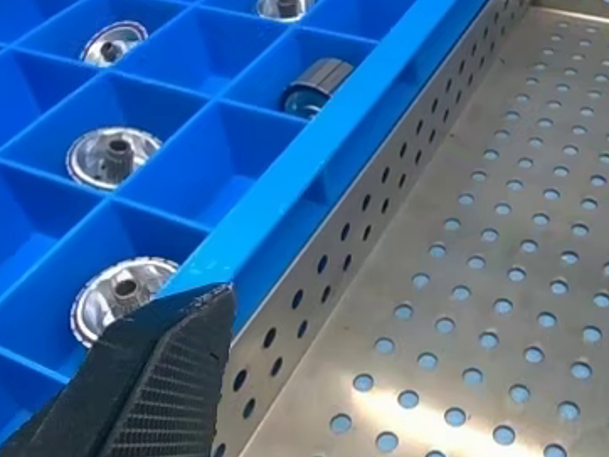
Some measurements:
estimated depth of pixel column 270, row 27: 0.31 meters.
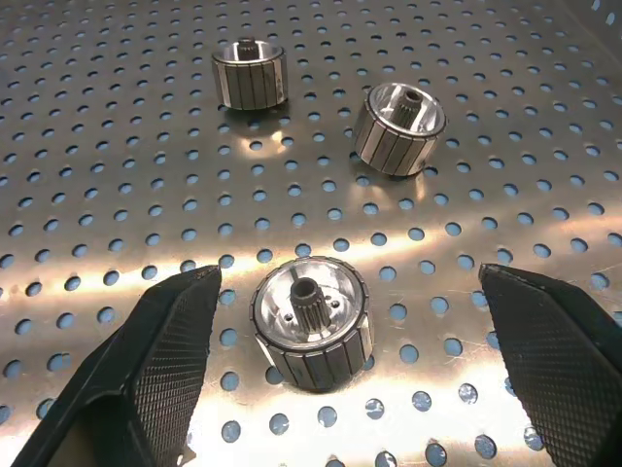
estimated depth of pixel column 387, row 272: 0.16 meters.
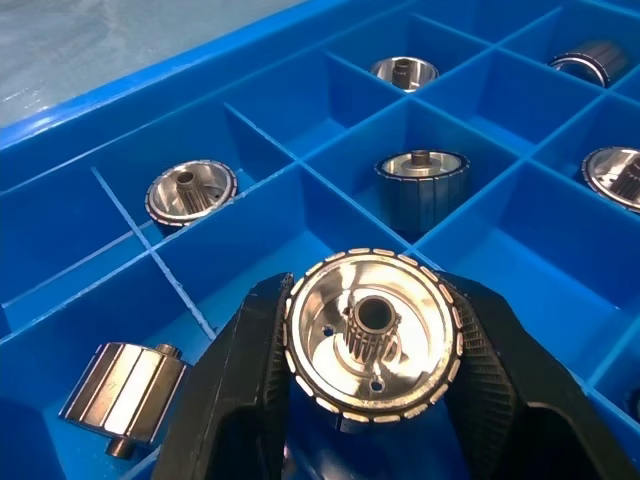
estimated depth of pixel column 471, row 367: 0.07 meters.
